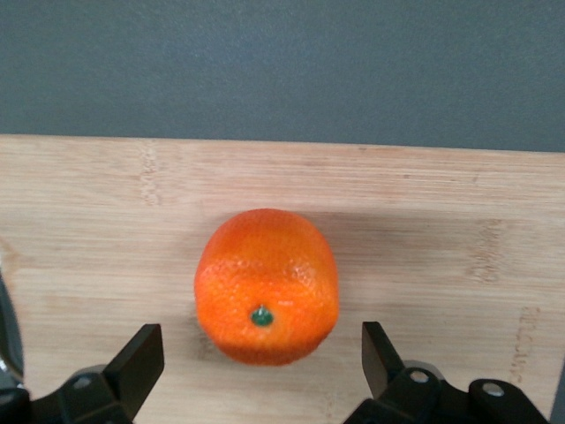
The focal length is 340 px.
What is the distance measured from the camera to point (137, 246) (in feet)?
0.623

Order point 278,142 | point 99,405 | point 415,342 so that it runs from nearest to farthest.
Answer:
point 99,405 < point 278,142 < point 415,342

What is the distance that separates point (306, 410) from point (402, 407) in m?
0.145

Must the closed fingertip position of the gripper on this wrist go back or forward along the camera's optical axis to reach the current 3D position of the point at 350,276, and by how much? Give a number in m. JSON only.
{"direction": "forward", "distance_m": 0.025}

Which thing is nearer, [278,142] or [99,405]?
[99,405]

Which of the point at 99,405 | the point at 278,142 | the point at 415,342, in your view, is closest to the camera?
the point at 99,405

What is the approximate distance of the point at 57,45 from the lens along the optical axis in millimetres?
179

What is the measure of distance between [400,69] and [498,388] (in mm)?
149

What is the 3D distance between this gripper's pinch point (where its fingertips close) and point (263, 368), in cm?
5.1

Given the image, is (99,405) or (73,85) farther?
(73,85)

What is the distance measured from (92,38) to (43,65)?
0.102 ft

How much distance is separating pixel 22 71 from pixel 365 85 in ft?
0.603

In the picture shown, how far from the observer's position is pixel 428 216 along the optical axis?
0.593 ft

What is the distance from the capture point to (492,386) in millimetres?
97

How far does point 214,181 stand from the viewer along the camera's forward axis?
180 mm

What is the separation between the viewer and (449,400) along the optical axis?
10.1cm

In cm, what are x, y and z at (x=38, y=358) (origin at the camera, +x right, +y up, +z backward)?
(-15.3, -8.8, -21.0)

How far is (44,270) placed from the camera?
0.195 meters

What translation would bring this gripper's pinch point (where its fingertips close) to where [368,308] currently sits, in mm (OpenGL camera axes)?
(58, 10, -30)

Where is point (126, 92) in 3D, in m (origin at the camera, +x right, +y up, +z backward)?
(-0.085, 0.067, -0.183)

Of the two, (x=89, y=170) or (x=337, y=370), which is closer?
(x=89, y=170)

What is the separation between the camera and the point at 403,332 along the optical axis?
197 mm

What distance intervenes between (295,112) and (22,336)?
0.212 meters

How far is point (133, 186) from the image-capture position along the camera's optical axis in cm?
18.2

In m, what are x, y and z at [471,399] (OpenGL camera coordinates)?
(0.054, -0.053, -0.097)

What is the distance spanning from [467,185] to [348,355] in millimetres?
116

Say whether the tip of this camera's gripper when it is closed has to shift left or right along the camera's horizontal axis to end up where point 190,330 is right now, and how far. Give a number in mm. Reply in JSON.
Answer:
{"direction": "left", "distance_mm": 46}
